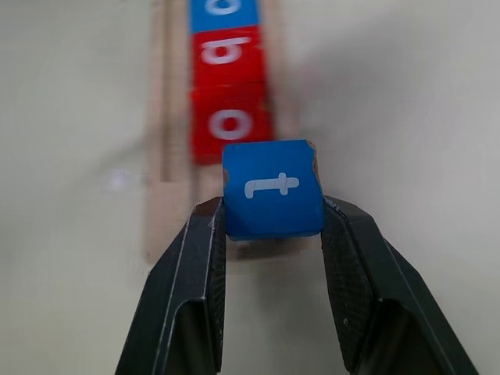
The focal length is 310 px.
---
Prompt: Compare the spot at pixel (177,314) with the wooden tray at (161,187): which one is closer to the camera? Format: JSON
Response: {"estimate": "spot at pixel (177,314)"}

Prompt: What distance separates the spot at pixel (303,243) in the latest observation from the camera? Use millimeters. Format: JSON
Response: {"estimate_mm": 107}

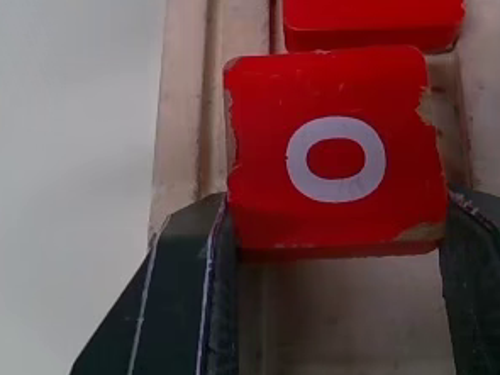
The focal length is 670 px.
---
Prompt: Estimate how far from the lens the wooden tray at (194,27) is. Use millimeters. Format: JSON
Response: {"estimate_mm": 118}

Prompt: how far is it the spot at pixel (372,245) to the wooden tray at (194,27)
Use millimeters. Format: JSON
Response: {"estimate_mm": 52}

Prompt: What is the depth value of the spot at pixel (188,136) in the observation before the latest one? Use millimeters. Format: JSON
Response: {"estimate_mm": 128}

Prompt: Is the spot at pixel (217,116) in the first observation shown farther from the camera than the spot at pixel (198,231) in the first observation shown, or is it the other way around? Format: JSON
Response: {"estimate": "spot at pixel (217,116) in the first observation shown"}

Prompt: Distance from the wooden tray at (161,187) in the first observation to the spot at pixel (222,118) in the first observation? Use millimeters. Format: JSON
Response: {"estimate_mm": 37}

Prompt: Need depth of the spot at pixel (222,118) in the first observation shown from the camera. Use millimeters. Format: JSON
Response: {"estimate_mm": 126}

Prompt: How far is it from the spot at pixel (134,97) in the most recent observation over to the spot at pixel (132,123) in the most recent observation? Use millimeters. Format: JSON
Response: {"estimate_mm": 5}

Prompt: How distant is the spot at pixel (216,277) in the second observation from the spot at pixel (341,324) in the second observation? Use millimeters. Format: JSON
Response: {"estimate_mm": 32}

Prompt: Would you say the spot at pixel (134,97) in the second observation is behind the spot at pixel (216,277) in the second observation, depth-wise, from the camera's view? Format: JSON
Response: {"estimate": true}

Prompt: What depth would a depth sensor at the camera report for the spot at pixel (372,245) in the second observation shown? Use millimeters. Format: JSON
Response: {"estimate_mm": 92}

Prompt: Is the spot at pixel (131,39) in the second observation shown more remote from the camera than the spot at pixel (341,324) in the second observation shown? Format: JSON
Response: {"estimate": true}

